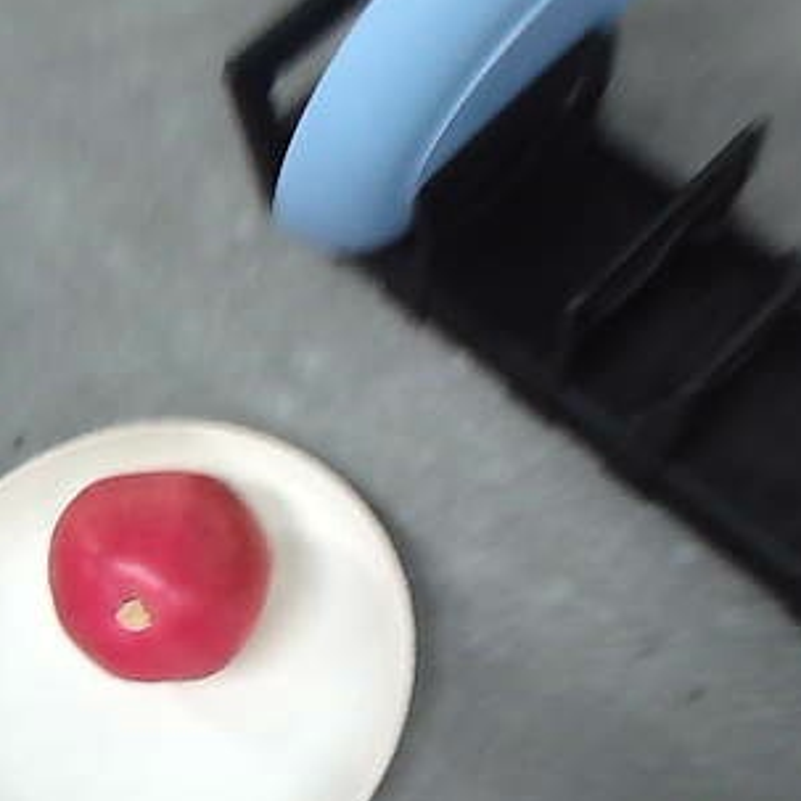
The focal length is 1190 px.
Along the camera's viewing axis, the fruit at <157, 577> is 39.2 cm out.
The fruit at <157, 577> is approximately 7.4 cm in width.
Going straight from the fruit at <157, 577> to the plate at <233, 797> covers 9.5 cm.
